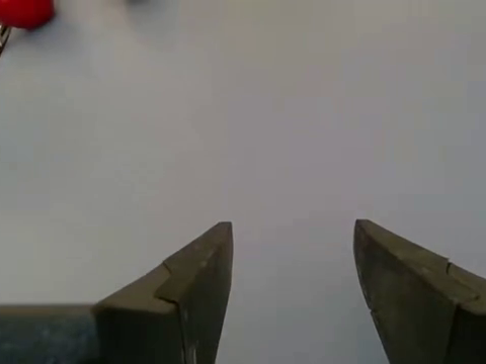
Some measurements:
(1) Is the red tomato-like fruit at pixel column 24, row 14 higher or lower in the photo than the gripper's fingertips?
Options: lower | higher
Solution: higher
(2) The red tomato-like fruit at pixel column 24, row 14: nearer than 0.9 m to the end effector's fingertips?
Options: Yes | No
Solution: Yes
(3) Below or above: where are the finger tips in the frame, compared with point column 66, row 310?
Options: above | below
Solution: above
